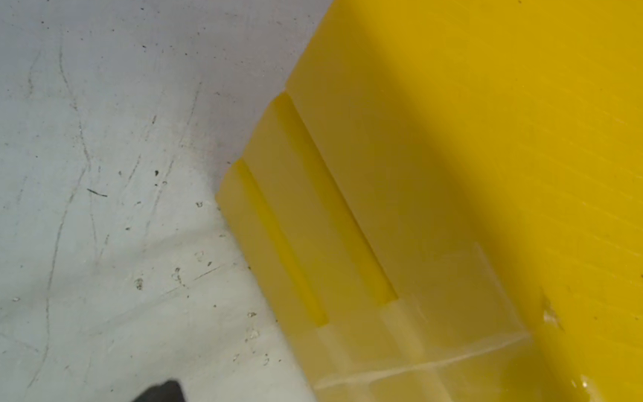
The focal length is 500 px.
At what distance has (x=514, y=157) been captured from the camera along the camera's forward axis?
0.486ft

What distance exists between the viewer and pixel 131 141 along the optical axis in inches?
13.43

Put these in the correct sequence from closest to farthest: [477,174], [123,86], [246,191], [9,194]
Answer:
[477,174] → [246,191] → [9,194] → [123,86]

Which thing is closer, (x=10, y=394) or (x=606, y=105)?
(x=606, y=105)

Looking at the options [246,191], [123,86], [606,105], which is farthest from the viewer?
[123,86]

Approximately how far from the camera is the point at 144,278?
32.4cm

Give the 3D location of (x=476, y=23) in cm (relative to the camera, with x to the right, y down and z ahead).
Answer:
(5.2, -5.6, 15.8)

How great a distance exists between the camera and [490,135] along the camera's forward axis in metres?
0.147

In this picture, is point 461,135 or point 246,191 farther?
point 246,191

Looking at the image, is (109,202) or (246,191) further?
(109,202)

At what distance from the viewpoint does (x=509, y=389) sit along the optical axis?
0.163m

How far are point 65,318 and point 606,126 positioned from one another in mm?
283

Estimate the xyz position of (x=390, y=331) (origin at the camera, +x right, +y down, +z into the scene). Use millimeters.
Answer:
(31, 50, 218)

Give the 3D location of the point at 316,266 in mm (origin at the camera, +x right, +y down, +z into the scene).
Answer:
(0, 28, 253)

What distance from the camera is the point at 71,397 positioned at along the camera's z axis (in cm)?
30.1

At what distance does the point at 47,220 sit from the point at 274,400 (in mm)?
157

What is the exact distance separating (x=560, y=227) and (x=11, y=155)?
0.971 ft

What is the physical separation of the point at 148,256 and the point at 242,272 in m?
0.054

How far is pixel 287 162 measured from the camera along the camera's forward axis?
225 mm

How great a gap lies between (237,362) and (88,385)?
0.238 ft

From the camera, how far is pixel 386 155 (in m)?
0.166

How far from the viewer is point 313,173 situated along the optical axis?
213 millimetres
